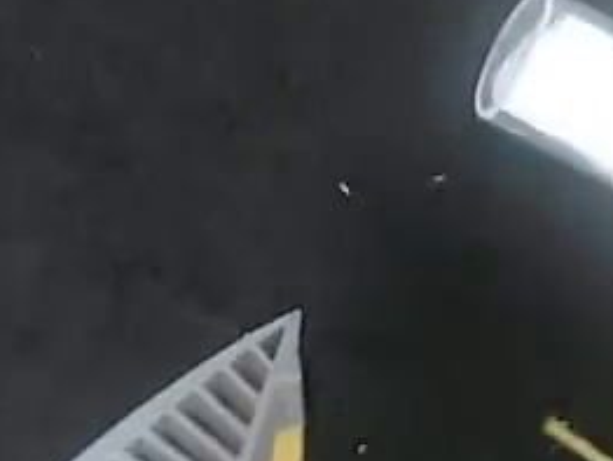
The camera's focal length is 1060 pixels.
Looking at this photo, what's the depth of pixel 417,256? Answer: 6 inches
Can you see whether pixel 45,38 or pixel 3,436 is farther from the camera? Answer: Pixel 3,436
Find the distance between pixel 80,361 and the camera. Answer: 6 inches
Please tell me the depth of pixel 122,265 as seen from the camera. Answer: 6 inches
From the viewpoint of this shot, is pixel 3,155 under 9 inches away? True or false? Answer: True
